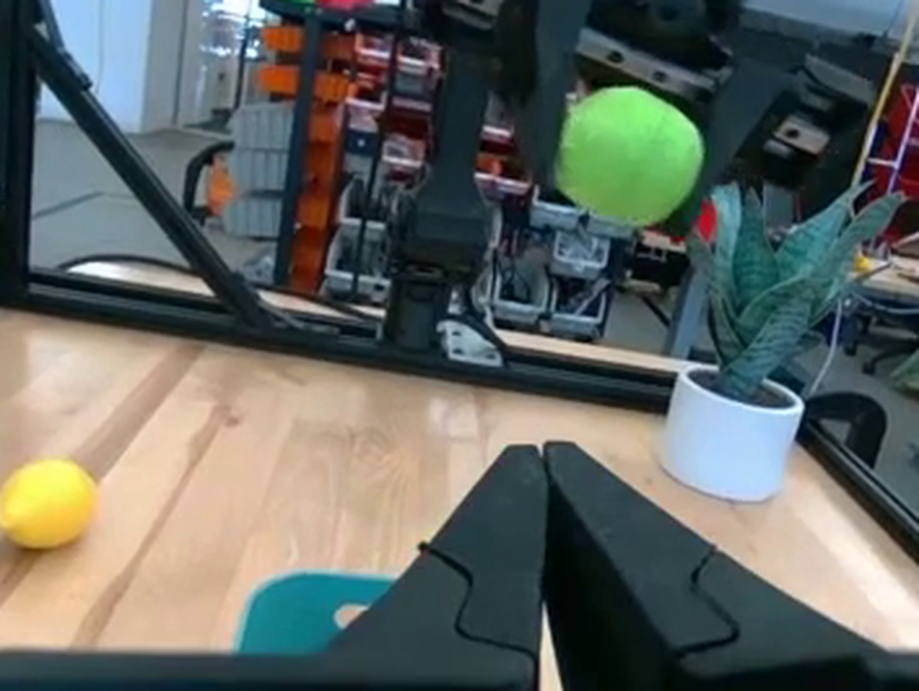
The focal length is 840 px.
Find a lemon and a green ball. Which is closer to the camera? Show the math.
Lemon: pixel (45, 500), depth ≈ 37.8 cm
Green ball: pixel (634, 149), depth ≈ 28.1 cm
Compare the depths: 28.1 < 37.8
Closer to the camera: green ball
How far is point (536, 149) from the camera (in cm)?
29.9
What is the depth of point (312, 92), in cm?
224.9
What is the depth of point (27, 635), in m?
0.335
